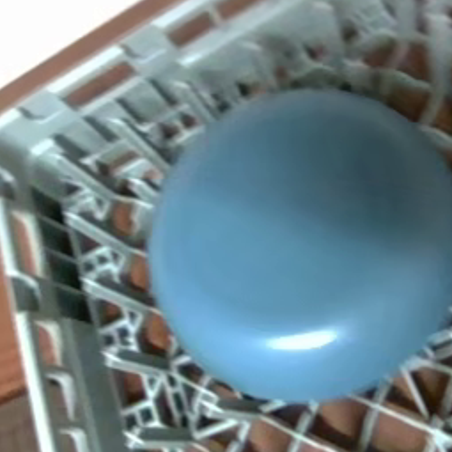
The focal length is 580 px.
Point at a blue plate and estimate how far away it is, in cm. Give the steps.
Pixel: (309, 236)
Opposite edges: (188, 350), (425, 139)
Apparent size = sqrt((425 - 188)**2 + (350 - 139)**2) = 317 px
Physical size ~ 17.8 cm
Depth = focal length * physical size / apparent size = 580 * 17.8 / 317 = 32.6 cm
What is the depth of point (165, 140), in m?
0.48
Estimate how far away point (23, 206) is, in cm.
45.1
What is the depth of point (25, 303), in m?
0.40
